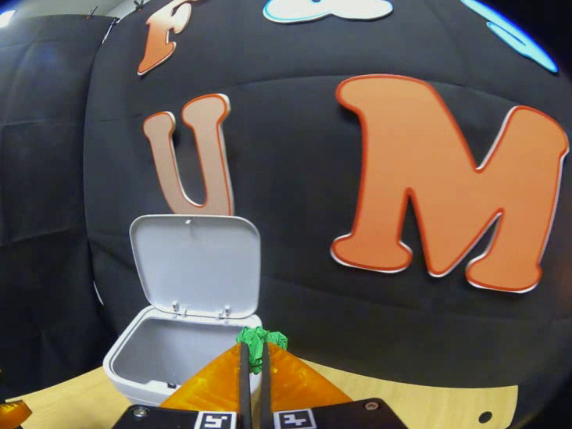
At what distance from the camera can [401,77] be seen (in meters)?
0.25

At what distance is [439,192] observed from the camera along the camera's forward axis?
11.03 inches

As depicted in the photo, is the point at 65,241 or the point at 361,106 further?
the point at 65,241

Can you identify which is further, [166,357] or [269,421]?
[166,357]

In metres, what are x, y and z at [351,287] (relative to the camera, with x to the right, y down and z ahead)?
(0.112, 0.133, 0.391)

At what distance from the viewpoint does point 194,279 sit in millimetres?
366

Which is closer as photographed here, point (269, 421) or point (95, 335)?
point (269, 421)

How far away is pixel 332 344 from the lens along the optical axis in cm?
46.2

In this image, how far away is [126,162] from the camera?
55.3 cm

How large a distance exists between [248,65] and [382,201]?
0.31m

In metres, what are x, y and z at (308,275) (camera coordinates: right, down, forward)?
(0.041, 0.119, 0.423)

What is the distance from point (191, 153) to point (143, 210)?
25.8 cm

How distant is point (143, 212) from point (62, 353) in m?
0.75

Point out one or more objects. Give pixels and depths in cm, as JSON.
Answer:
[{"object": "bin", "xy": [169, 354], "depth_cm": 39.7}, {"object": "green paper", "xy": [260, 338], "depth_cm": 13.3}]

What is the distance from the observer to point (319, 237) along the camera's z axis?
1.273ft

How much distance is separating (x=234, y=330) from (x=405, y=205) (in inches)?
14.22

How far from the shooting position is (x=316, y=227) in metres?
0.39

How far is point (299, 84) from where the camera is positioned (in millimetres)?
315
